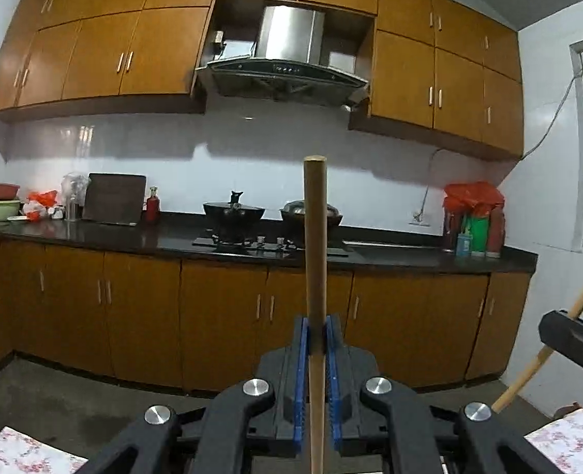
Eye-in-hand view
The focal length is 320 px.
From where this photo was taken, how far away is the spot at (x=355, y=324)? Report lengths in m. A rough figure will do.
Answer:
1.45 m.
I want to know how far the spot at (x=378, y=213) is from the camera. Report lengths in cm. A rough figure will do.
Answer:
199 cm.
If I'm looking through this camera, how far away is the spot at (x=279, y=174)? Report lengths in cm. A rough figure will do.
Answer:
190 cm.
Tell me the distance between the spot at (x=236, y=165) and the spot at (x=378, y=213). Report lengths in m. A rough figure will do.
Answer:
0.94 m.
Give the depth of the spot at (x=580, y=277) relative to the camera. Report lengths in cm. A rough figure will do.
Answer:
117 cm.
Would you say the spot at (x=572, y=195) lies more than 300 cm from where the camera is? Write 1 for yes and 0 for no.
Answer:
0
